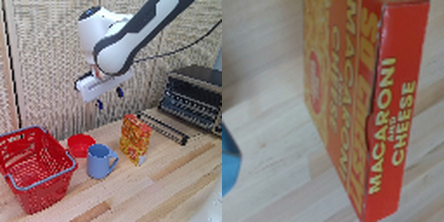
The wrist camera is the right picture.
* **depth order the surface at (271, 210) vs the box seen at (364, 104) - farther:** surface at (271, 210)
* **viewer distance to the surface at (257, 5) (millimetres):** 263
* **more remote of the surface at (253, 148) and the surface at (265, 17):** surface at (253, 148)
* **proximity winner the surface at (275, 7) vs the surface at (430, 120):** surface at (275, 7)
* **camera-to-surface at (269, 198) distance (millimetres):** 348
